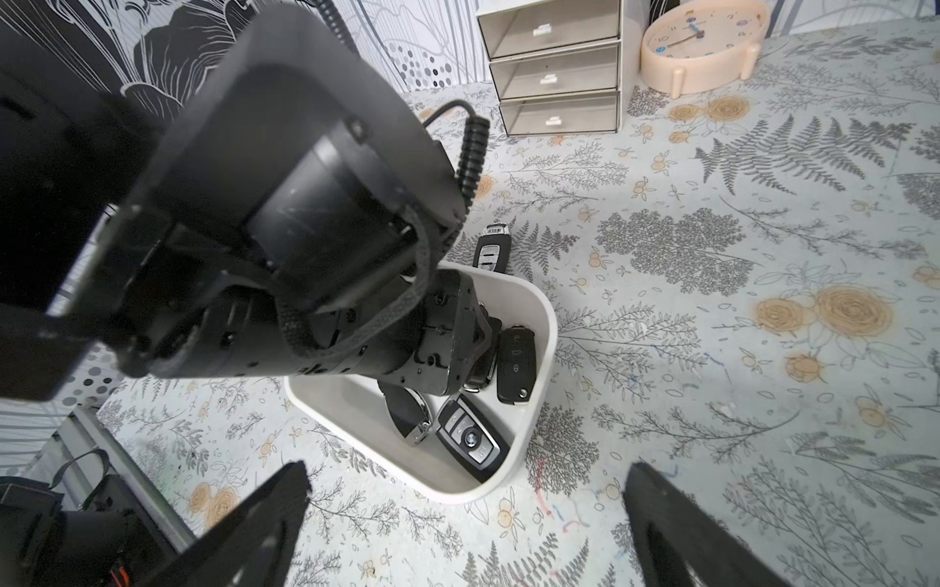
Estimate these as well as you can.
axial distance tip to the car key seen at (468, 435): 0.13 meters
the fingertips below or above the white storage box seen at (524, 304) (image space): below
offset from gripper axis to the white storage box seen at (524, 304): right 0.05 meters / down 0.05 meters
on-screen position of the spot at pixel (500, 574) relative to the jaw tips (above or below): below
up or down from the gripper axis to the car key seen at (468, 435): down
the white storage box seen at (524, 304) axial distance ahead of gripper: 0.20 meters
